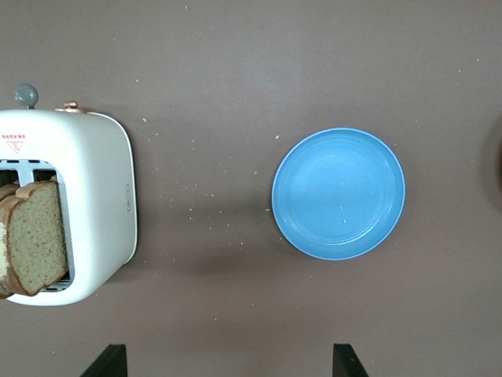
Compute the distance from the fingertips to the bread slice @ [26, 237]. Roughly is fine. Approx. 28 cm.
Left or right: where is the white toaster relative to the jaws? Left.
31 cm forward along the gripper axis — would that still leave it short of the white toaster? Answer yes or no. No.
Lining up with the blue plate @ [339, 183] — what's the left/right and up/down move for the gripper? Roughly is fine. 14 cm right and 8 cm up.
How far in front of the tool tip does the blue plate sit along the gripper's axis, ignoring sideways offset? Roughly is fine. Approx. 38 cm.
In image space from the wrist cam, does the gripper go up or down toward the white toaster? Up.
